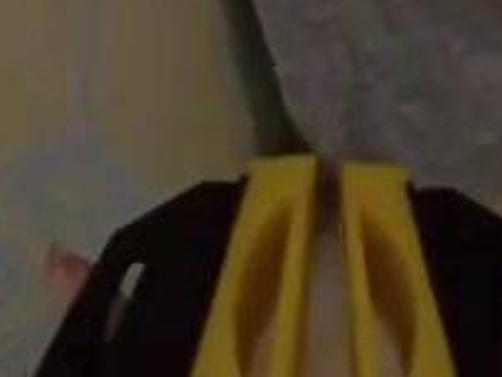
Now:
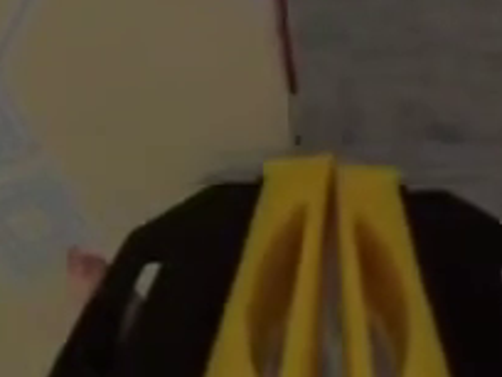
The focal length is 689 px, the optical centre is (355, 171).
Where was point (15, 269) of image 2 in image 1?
out of view
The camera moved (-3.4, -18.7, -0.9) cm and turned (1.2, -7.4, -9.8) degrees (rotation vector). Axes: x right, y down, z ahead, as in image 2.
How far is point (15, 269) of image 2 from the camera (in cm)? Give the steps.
In image 1: out of view, so can't triangulate
Estimated depth ≈ 19.4 cm
